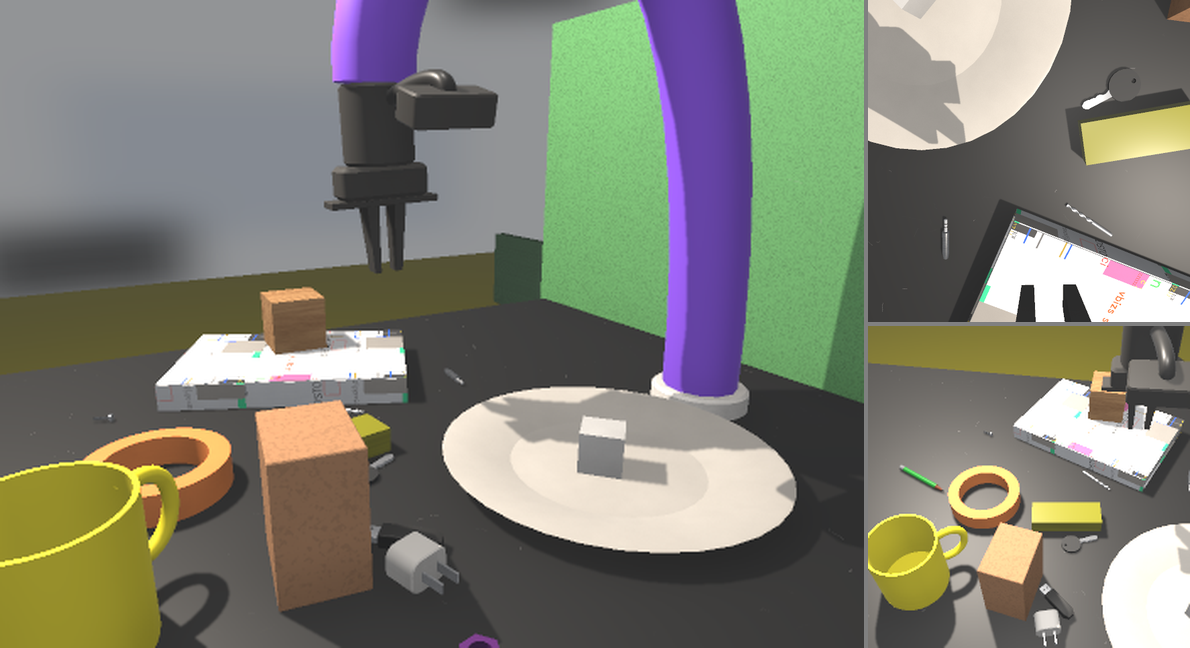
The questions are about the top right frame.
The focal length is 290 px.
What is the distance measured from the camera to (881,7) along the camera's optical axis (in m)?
0.237

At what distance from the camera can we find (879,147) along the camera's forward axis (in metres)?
0.273

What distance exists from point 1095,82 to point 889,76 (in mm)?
181

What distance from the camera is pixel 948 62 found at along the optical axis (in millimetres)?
246

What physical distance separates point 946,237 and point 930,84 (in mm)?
150

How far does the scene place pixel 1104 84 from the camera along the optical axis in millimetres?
250

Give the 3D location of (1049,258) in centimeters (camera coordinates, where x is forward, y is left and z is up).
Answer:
(26.6, -1.9, -9.0)

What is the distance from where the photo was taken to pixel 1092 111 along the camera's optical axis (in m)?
0.256

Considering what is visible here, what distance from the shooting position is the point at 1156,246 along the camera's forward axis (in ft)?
0.948

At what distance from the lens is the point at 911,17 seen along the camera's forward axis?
238 mm

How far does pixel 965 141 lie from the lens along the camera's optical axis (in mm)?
250

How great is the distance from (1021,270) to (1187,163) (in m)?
0.184

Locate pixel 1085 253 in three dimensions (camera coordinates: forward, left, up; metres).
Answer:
(0.263, -0.052, -0.085)

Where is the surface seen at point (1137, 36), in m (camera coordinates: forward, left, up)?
(0.239, -0.090, 0.104)

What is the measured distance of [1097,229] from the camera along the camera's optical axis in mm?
287

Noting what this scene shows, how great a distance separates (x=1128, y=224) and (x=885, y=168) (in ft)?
0.806
